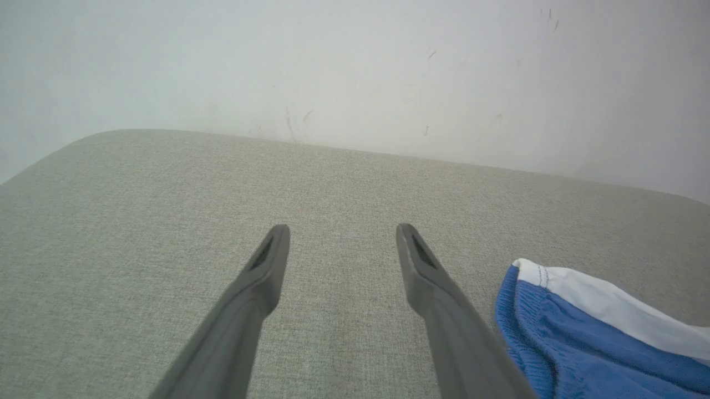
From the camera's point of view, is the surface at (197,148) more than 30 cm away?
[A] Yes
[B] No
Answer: [A]
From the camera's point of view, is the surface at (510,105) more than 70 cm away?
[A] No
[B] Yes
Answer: [A]
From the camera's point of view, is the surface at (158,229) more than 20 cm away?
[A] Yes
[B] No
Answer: [A]
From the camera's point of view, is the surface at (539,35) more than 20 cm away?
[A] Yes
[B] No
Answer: [A]
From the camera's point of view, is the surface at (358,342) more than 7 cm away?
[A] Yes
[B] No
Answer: [A]
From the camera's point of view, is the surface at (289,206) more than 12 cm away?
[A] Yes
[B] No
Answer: [A]
